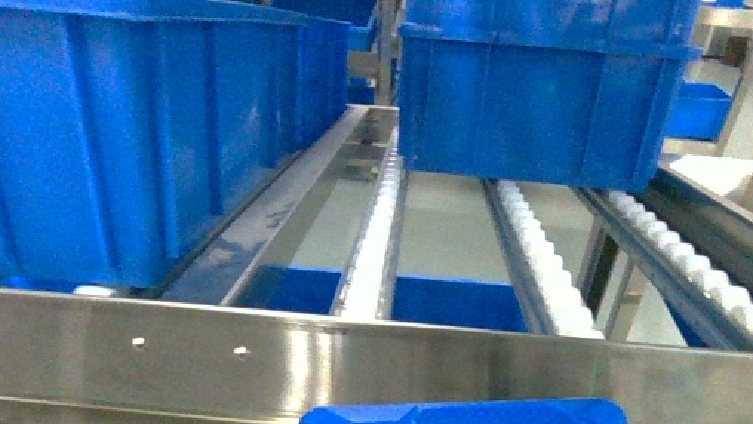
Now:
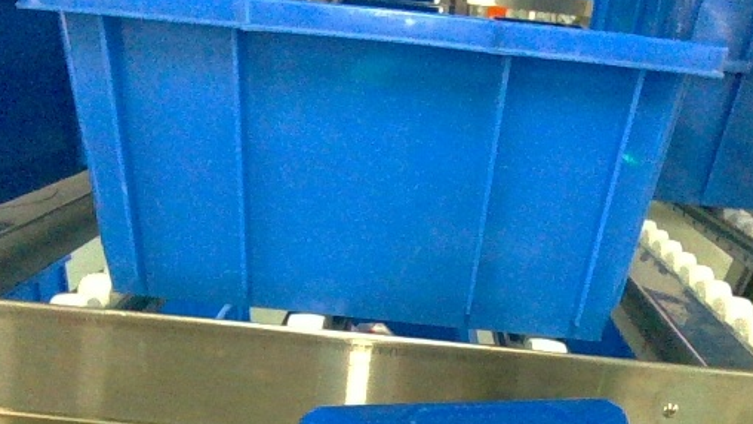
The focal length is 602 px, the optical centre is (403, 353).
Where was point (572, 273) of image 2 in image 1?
[89, 217]
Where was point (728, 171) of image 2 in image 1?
[495, 141]
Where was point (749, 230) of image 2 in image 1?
[504, 199]
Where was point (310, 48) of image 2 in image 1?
out of view
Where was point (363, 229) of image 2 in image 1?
out of view
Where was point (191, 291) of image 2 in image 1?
out of view
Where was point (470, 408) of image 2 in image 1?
on the gripper
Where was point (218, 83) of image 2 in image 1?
out of view
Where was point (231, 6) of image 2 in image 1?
out of view
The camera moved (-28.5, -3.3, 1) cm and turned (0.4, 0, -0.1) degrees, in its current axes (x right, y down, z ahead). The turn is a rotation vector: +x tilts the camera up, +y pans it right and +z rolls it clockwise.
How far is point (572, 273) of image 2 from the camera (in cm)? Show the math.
Match in image 1: (89, 217)
Lens distortion: small
Corrected for the turn = (89, 217) rotated by (-0.4, 0, 0.1) degrees = (90, 221)
Shift in x = 90 - 572 = -482 px
Pixels from centre = 90 - 403 = -313 px
Depth = (focal length * move right - pixels from centre * move ahead) / shift = (602 * (-28.5) - (-313) * 1) / (-482) = (-17157 - (-313)) / (-482) = -16844 / (-482) = 34.9 cm
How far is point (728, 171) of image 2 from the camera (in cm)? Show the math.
Match in image 1: (495, 141)
Lens distortion: small
Corrected for the turn = (495, 141) rotated by (-0.4, 0, 0.1) degrees = (495, 146)
Shift in x = 495 - 728 = -233 px
Pixels from centre = 495 - 403 = 92 px
Depth = (focal length * move right - pixels from centre * move ahead) / shift = (602 * (-28.5) - 92 * 1) / (-233) = (-17157 - 92) / (-233) = -17249 / (-233) = 74.0 cm
